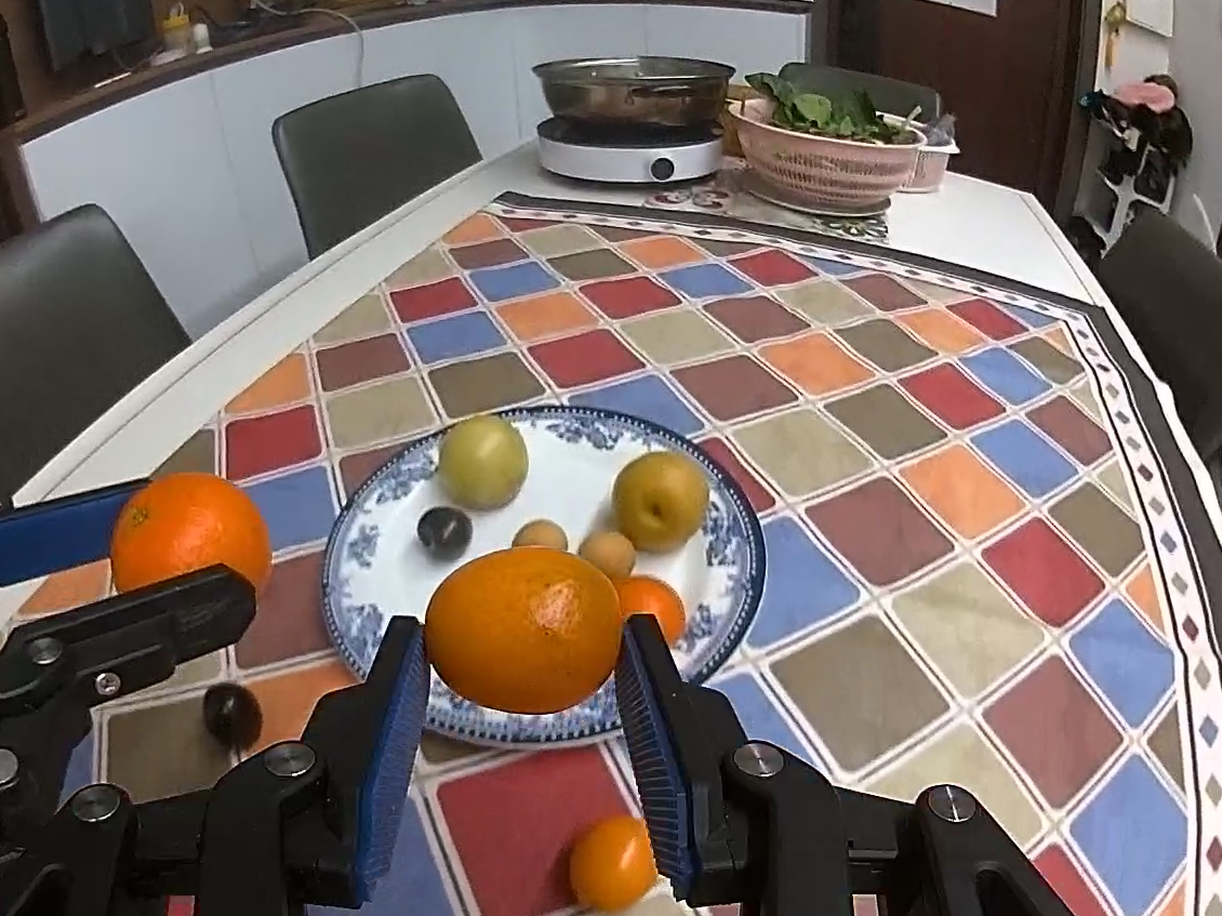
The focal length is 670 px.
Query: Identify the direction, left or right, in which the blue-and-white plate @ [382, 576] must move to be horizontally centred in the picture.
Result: right
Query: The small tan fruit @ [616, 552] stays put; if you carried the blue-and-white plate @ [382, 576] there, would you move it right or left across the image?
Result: right
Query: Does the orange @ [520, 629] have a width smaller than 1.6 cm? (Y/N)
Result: N.
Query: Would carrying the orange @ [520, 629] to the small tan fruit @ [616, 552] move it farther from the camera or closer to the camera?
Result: farther
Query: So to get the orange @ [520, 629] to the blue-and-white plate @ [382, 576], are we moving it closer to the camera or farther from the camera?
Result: farther
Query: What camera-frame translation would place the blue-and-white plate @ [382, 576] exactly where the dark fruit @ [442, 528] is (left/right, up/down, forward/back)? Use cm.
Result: right: 3.1, up: 2.5, forward: 0.1
